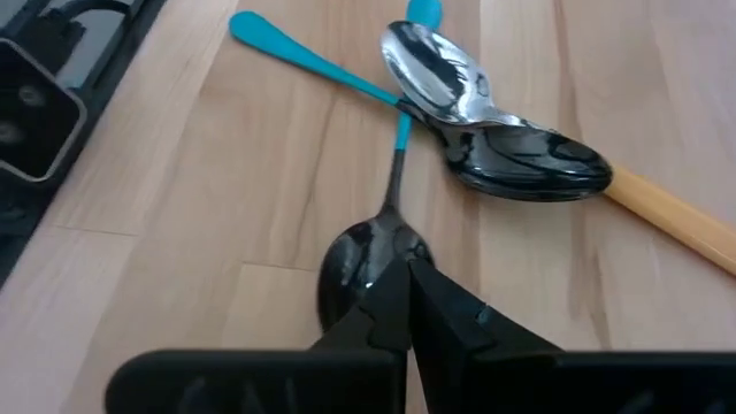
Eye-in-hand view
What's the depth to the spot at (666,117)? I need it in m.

0.176 m.

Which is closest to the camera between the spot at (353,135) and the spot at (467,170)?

The spot at (467,170).

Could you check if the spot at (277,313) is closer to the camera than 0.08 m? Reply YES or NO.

NO.

